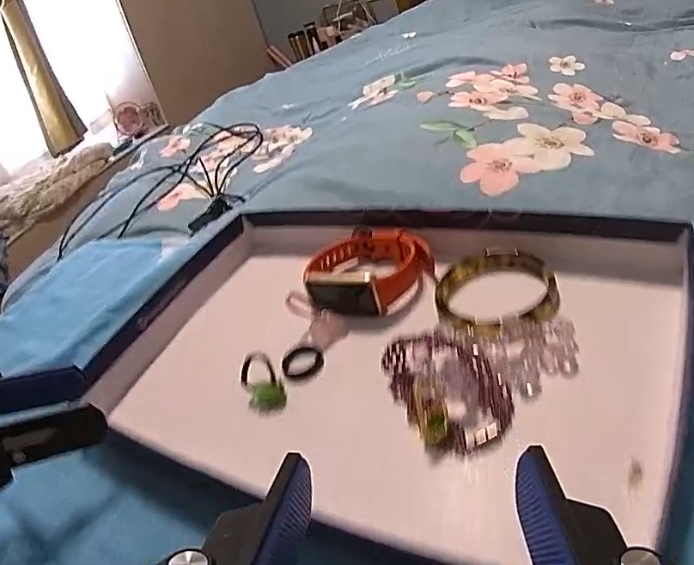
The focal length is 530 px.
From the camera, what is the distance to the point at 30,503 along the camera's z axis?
24.8cm

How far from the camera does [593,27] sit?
1002 millimetres

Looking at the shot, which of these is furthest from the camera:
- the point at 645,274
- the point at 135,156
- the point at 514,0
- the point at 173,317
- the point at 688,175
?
the point at 514,0

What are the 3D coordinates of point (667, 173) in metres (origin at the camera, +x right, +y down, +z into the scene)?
(0.306, -0.114, 0.437)

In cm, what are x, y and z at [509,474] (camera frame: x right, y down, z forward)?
(6.0, 7.1, 18.0)

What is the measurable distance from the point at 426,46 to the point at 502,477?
0.990 metres

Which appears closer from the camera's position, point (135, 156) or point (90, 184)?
point (135, 156)

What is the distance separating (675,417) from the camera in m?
0.154

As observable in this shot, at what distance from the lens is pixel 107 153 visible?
2242 mm

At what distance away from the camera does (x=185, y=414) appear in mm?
269

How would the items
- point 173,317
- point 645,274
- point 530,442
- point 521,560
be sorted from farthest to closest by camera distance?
1. point 173,317
2. point 645,274
3. point 530,442
4. point 521,560

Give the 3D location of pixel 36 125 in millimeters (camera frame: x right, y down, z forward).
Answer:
(-1571, -810, 2242)

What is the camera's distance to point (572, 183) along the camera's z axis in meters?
0.452

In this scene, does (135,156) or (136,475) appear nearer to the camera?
(136,475)

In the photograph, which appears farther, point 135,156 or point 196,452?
point 135,156

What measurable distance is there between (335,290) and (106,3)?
2566mm

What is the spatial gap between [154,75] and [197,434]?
2506 millimetres

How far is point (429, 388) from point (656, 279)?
0.421 ft

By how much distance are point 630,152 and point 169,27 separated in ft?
8.153

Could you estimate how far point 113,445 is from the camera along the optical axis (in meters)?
0.265

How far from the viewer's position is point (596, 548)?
0.072 meters

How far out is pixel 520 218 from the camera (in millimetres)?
267

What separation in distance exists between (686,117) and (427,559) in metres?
0.703
